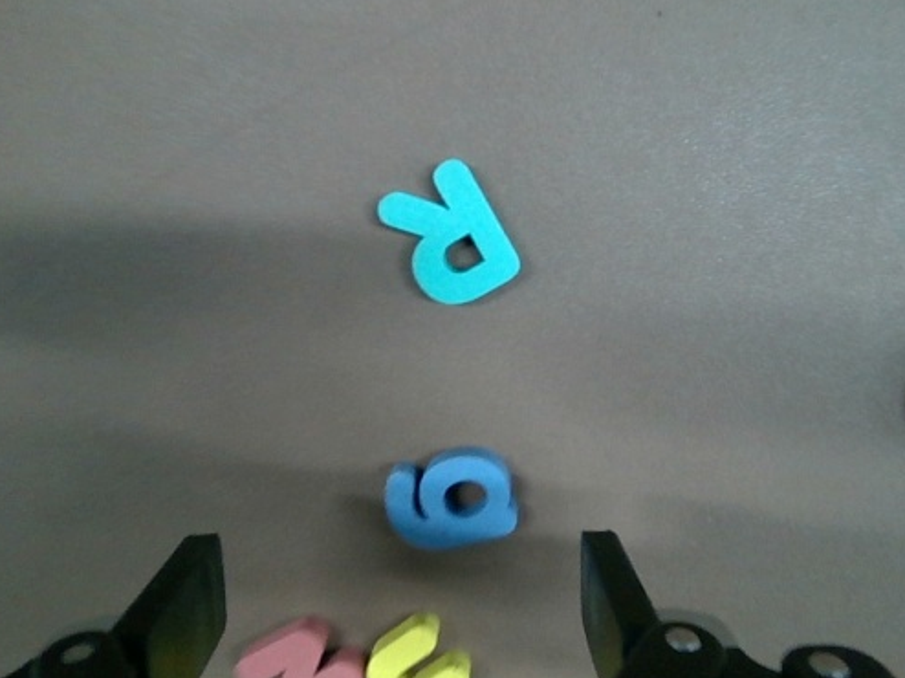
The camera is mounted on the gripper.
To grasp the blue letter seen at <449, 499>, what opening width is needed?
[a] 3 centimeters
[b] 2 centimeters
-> [a] 3 centimeters
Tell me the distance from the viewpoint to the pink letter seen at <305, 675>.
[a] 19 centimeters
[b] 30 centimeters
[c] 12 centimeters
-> [a] 19 centimeters
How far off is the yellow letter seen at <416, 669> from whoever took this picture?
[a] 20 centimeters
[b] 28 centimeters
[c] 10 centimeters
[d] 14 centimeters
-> [a] 20 centimeters
